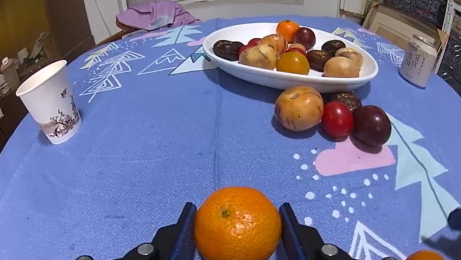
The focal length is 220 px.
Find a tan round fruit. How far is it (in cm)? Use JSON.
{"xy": [299, 106], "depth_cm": 17.0}
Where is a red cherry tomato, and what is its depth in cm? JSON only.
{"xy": [337, 117], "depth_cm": 17.4}
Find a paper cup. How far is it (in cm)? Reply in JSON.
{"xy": [53, 116], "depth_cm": 17.3}
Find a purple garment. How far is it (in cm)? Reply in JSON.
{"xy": [157, 14], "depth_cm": 83.5}
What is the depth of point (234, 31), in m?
0.336
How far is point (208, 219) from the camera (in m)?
0.101
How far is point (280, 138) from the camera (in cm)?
19.0
